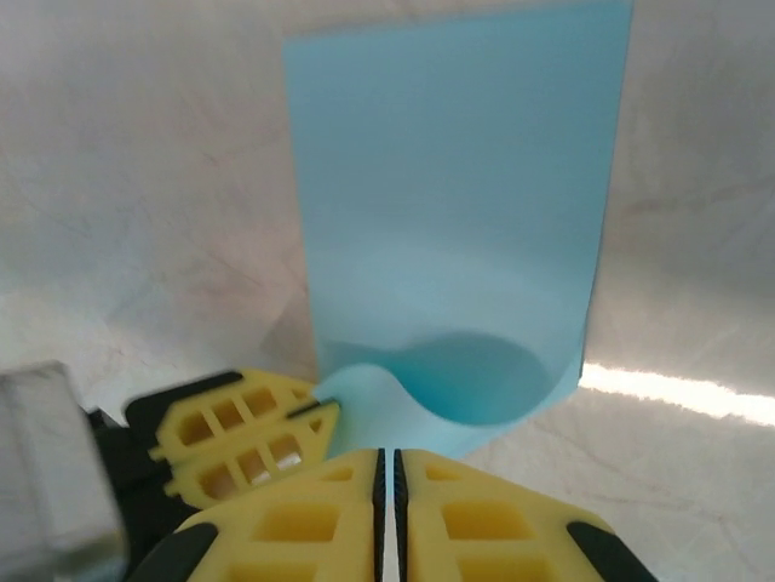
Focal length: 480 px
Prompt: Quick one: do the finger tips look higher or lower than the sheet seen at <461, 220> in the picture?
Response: lower

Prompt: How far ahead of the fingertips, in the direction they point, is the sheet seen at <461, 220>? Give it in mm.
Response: ~63 millimetres

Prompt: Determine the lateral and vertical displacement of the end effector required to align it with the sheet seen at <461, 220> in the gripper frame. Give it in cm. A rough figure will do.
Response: 2 centimetres right, 3 centimetres up

